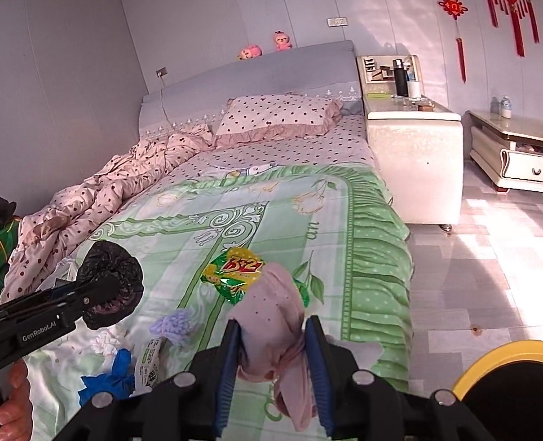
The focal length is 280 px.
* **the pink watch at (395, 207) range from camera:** not visible
* **pixel of the yellow-green snack wrapper:** (237, 277)
* **the point at (210, 153) vs the point at (321, 250) farther:** the point at (210, 153)
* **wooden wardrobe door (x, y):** wooden wardrobe door not found
* **the pink cloth wad at (275, 312) camera range:** 12 cm
